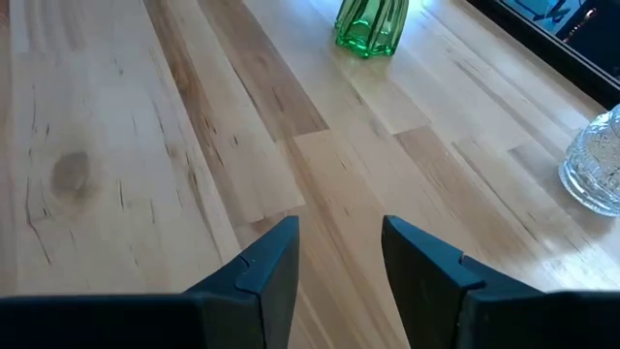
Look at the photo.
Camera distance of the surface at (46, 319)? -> 3.6 centimetres
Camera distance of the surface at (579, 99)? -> 33.6 centimetres
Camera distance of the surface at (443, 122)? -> 25.7 centimetres
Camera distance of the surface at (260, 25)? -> 28.3 centimetres
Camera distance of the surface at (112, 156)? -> 17.2 centimetres
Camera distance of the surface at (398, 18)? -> 28.2 centimetres
